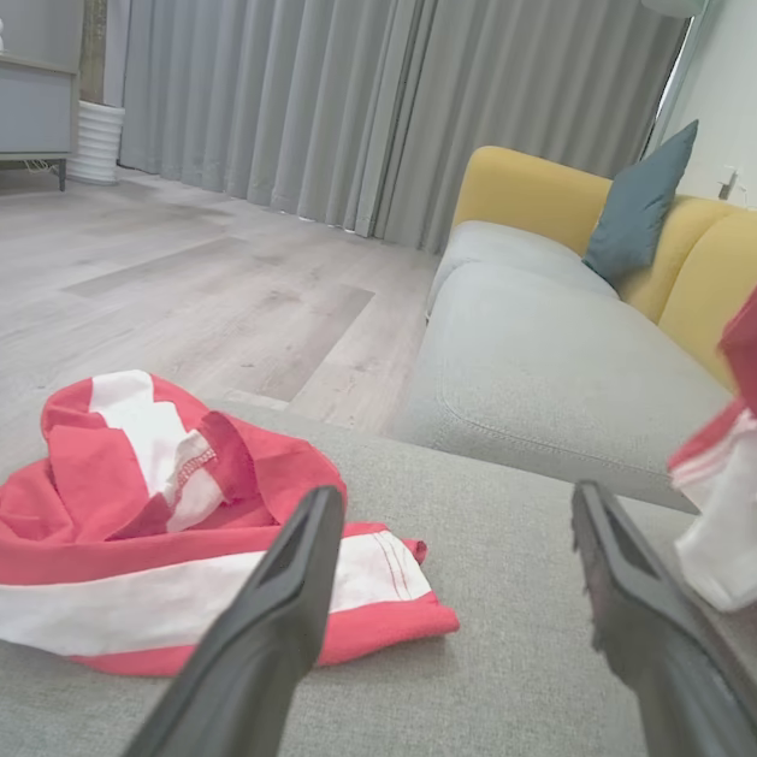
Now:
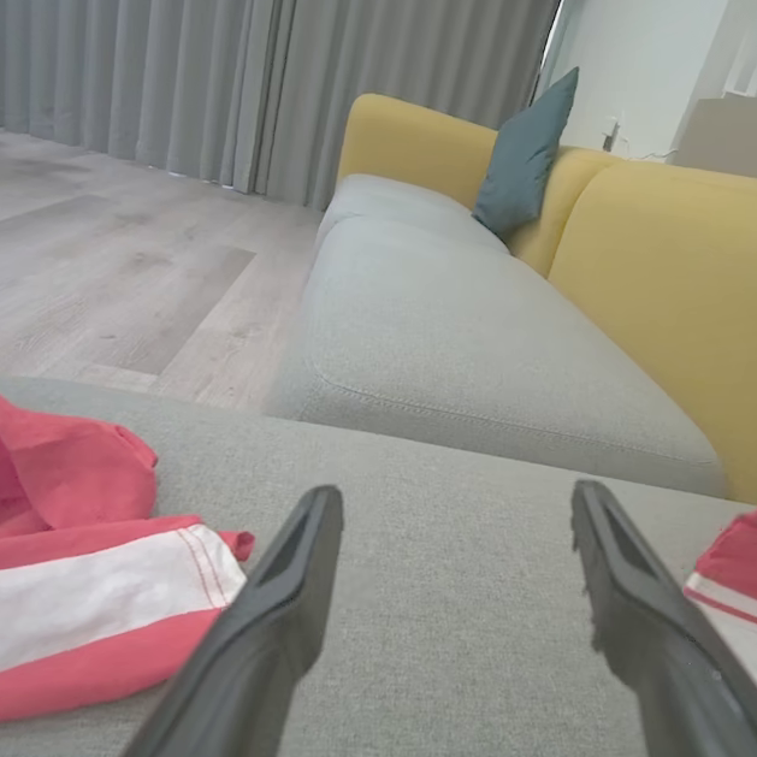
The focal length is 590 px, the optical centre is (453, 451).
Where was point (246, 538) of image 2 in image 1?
[421, 546]
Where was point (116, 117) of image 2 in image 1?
[256, 167]
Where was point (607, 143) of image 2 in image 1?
[723, 192]
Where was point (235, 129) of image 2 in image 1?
[360, 178]
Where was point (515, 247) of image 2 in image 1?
[625, 292]
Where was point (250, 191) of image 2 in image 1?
[370, 236]
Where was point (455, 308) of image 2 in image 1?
[573, 353]
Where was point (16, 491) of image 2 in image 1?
[249, 492]
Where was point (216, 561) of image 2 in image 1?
[402, 562]
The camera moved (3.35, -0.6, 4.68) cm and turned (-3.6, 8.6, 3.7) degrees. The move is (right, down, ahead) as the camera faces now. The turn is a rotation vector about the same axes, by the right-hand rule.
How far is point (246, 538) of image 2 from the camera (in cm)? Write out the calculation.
Match in image 1: (421, 546)
Lens distortion: small
Corrected for the turn = (421, 546) rotated by (3.6, -8.6, -3.7) degrees = (337, 514)
Disparity in x = 337 − 246 = 91 px
Pixels from centre = 337 − 453 = -116 px
Depth = (focal length × move right − pixels from centre × move ahead) / disparity = (590 × 3.35 − (-116) × 4.68) / 91 = (1976.5 − (-542.88)) / 91 = 2519.38 / 91 = 27.7 cm
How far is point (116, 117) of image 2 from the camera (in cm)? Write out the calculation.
Match in image 1: (256, 167)
Lens distortion: too large to triangulate
Estimated depth ≈ 308.8 cm
